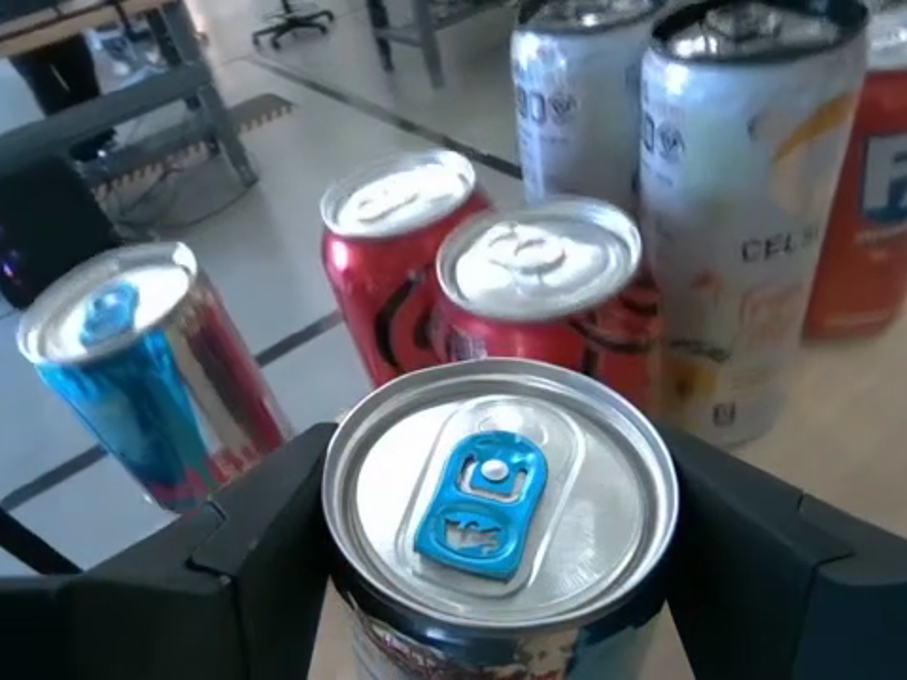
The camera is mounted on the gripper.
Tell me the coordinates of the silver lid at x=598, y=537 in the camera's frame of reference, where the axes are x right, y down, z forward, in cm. [2.1, 2.4, 7.7]
